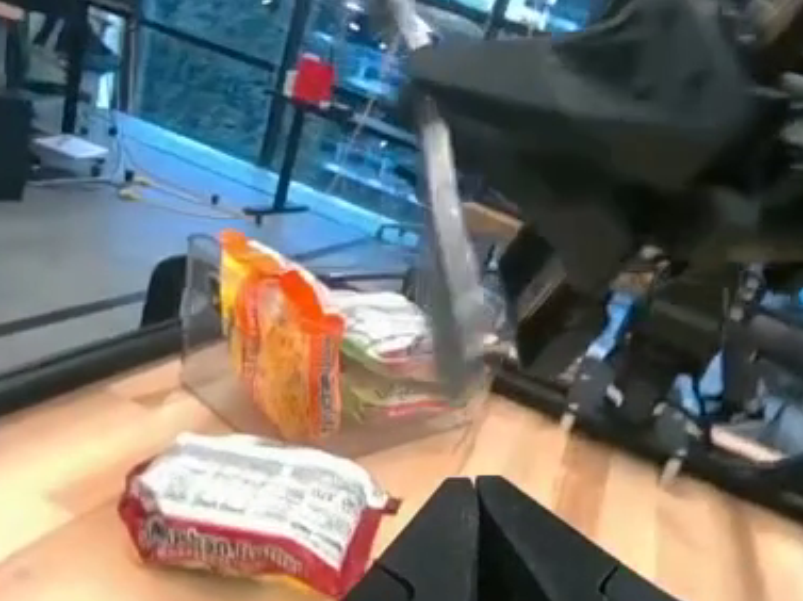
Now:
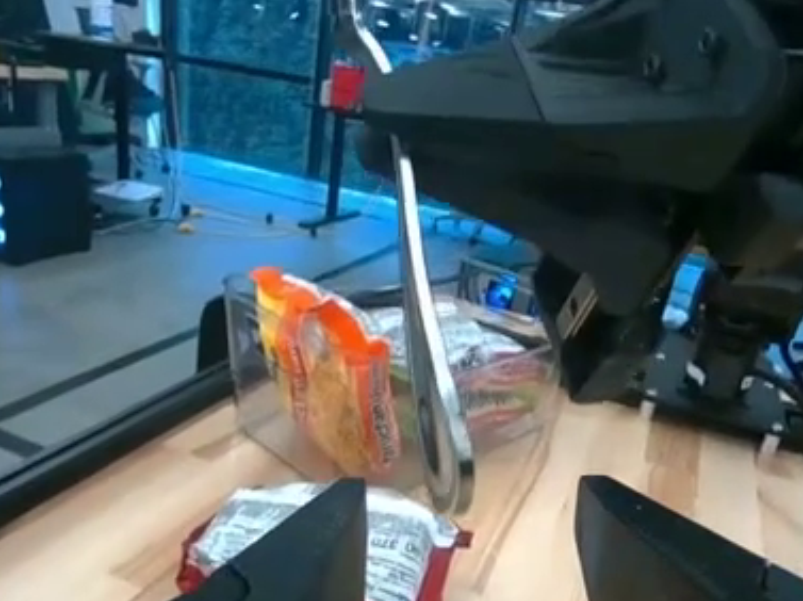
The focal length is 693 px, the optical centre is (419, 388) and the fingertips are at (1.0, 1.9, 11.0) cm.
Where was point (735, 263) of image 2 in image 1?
[684, 258]
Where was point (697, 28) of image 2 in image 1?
[679, 61]
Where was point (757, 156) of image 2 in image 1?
[714, 171]
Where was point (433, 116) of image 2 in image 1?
[466, 88]
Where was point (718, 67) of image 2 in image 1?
[699, 87]
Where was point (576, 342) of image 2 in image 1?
[532, 321]
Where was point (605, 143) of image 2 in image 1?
[603, 135]
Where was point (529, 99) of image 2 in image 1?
[546, 88]
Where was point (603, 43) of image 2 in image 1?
[603, 59]
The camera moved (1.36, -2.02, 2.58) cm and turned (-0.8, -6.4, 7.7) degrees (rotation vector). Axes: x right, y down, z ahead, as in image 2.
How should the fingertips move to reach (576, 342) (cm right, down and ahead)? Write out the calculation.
Same point in image 1: (532, 321)
Lens distortion: small
Without the rotation = (532, 321) rotated by (0.8, 6.4, -7.7) degrees = (602, 289)
Disparity in y = 289 - 342 = -53 px
Pixels from centre = 289 - 388 = -99 px
Depth = (focal length * move down - pixels from centre * move ahead) / disparity = (693 * (-2.02) - (-99) * 2.58) / (-53) = (-1399.86 - (-255.42)) / (-53) = -1144.44 / (-53) = 21.6 cm
Right of the camera = (x - centre x) * depth / focal length = (576 - 419) * 21.6 / 693 = 4.9 cm
Down from the camera = (y - centre y) * depth / focal length = (342 - 388) * 21.6 / 693 = -1.4 cm
Offset = (right, down, depth) - fingertips = (4.9, -1.4, 21.6) - (1.0, 1.9, 11.0) = (3.9, -3.3, 10.6) cm
Between the fingers? no
